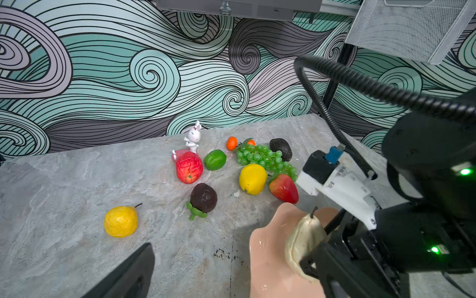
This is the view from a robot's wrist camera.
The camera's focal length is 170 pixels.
Were both items moved onto the same ray from the camera without changing their distances, which would be the occluded one, the cream knobbly pear-shaped fruit near column 304, row 240 or the strawberry near column 283, row 188? Answer in JSON.
Answer: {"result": "the strawberry"}
If the items were listed from top to bottom as they appear in the image, would the cream knobbly pear-shaped fruit near column 304, row 240 come after the strawberry near column 283, row 188? Answer in JSON.
Answer: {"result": "yes"}
